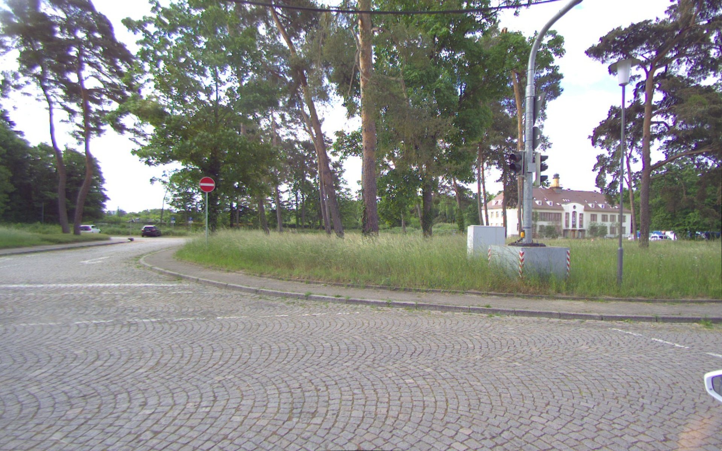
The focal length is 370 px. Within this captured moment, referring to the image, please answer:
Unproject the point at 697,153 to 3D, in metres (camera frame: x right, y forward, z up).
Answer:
(19.36, 21.48, 4.18)

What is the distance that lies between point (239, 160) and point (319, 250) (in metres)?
9.57

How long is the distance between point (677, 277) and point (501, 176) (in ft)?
156

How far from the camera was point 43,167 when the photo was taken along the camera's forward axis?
235 feet

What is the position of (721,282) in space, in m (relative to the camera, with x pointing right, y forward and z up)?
(8.77, 9.07, -1.28)

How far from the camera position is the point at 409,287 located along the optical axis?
9.19m

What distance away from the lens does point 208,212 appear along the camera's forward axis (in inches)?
788

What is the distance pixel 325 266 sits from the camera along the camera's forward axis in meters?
10.9

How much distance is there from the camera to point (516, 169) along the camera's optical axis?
9786mm

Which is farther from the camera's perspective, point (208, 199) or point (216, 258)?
point (208, 199)

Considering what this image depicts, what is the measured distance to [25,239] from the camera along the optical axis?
22.7 metres

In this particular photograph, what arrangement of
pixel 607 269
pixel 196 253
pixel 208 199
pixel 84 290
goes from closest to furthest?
1. pixel 84 290
2. pixel 607 269
3. pixel 196 253
4. pixel 208 199

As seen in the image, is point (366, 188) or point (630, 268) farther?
point (366, 188)

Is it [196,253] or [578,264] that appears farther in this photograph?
[196,253]

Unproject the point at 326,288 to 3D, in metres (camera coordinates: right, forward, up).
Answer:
(-0.94, 9.30, -1.44)

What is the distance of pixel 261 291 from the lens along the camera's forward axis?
914cm

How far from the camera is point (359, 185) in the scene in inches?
585

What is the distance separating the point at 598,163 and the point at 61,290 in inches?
2915

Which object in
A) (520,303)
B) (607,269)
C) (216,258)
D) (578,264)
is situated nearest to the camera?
(520,303)

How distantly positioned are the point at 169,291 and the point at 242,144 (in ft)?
31.6

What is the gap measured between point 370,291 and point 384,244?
7.34 ft

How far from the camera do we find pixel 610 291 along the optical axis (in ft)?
28.1

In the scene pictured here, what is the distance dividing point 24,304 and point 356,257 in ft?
23.3
